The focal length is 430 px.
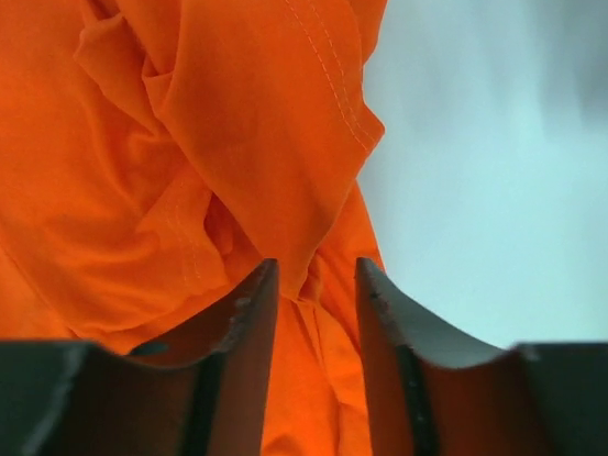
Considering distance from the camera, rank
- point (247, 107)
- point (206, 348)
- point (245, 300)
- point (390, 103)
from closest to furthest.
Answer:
point (206, 348) → point (245, 300) → point (247, 107) → point (390, 103)

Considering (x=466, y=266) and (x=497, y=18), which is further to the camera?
(x=466, y=266)

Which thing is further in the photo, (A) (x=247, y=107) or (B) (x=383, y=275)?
(A) (x=247, y=107)

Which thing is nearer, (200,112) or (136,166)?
(200,112)

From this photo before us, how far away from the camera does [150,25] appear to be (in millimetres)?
166

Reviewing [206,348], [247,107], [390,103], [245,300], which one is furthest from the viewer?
[390,103]

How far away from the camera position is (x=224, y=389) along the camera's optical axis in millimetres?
73

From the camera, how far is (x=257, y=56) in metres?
0.158

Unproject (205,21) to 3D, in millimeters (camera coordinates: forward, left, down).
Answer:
(159, 37, -77)

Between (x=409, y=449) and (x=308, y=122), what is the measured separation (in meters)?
0.117

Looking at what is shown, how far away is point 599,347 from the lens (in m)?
0.034

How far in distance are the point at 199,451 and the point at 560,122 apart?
0.675 ft

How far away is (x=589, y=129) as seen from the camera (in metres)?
0.196

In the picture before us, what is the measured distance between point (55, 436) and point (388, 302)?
78 mm

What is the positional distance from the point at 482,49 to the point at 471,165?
5.2 centimetres

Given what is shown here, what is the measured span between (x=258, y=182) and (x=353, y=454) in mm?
151

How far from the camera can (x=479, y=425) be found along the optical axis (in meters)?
0.047

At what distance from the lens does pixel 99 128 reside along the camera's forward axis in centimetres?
19.2

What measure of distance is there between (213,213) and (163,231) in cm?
2.6

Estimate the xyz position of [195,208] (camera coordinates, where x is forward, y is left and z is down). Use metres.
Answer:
(0.191, 0.048, -0.009)

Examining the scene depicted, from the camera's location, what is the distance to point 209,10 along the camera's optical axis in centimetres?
15.8

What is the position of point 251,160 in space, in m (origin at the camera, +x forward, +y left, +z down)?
(0.172, 0.021, -0.027)

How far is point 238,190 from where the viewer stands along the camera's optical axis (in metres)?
0.175
